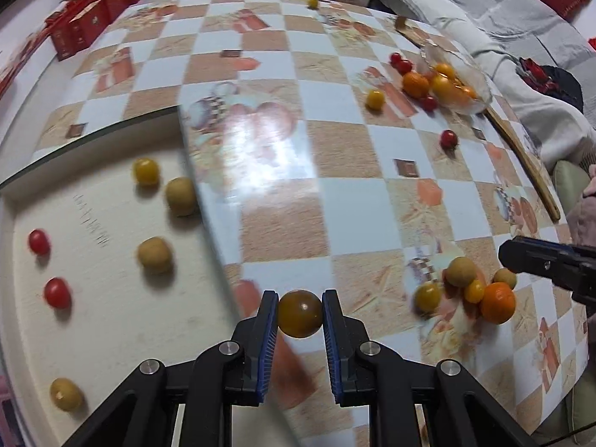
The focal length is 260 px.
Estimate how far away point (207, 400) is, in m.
0.056
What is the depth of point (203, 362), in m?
0.071
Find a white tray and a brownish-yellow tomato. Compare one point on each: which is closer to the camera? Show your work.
White tray: at (128, 314), depth ≈ 14.6 cm
Brownish-yellow tomato: at (300, 313), depth ≈ 11.2 cm
Compare the depths: 11.2 < 14.6
Closer: brownish-yellow tomato
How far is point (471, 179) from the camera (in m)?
0.254
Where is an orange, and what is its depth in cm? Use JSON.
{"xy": [498, 302], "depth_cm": 17.3}
